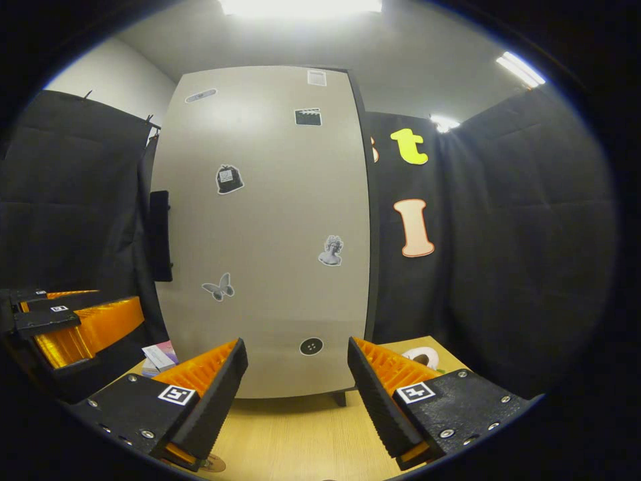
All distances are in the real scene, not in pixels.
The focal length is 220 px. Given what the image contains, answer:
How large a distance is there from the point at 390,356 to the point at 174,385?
4.80 inches

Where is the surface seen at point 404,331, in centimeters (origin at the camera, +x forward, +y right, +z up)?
(87.3, 40.7, -47.5)

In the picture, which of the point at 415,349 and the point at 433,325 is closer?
the point at 415,349

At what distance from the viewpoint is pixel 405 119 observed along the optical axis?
39.64 inches

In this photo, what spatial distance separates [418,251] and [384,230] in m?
0.198

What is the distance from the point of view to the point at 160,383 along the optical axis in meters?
0.057

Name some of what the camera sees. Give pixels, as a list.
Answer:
- small brown disc (214, 462)
- handle (159, 235)
- door (268, 220)
- table (295, 427)

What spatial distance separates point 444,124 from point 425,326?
1276mm

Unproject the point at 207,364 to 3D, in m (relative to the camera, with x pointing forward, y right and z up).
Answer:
(0.095, -0.065, -0.085)

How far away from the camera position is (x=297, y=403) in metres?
0.404

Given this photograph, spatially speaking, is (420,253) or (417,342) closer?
(417,342)

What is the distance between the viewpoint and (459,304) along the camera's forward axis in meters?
0.811

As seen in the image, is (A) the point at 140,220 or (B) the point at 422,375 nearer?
(B) the point at 422,375

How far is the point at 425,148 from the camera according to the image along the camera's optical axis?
38.50 inches

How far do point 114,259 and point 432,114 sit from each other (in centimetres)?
201.3

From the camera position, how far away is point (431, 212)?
0.934m

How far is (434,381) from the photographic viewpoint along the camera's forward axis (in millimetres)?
70

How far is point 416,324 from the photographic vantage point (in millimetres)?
875
